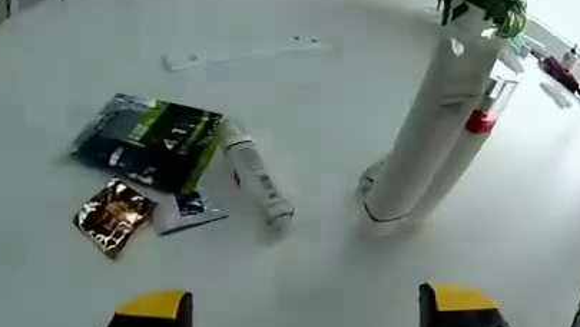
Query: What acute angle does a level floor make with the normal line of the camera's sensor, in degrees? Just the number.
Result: 46
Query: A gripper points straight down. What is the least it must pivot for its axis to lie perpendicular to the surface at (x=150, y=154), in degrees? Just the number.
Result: 1
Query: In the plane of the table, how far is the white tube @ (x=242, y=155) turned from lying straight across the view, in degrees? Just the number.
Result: 61
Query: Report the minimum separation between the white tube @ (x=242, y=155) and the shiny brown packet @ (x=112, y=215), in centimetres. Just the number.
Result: 7.5
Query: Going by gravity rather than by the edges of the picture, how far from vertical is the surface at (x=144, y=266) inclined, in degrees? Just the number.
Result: 90
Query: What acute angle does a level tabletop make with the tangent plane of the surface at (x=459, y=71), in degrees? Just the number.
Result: 81
